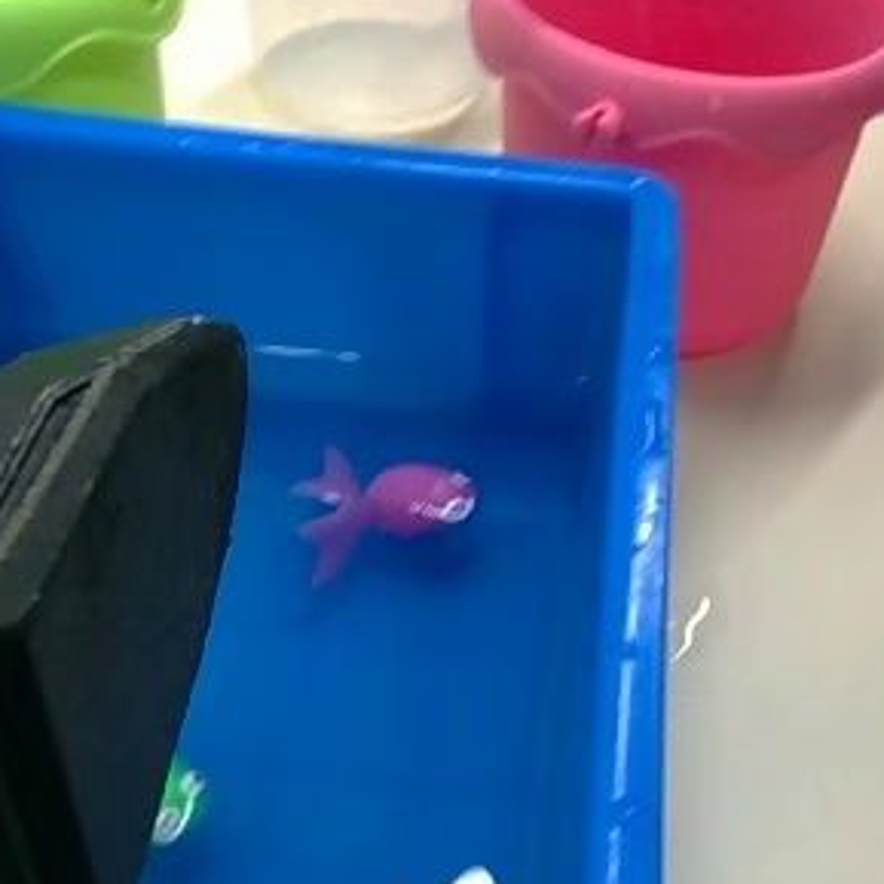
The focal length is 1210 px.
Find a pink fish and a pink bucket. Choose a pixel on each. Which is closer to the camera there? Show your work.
Pink fish: pixel (414, 500), depth: about 25.8 cm
Pink bucket: pixel (714, 44), depth: about 35.6 cm
Compare the depths: 25.8 < 35.6
Answer: pink fish
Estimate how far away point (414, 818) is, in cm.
21.3
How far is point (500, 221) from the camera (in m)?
0.26
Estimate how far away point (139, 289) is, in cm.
27.4
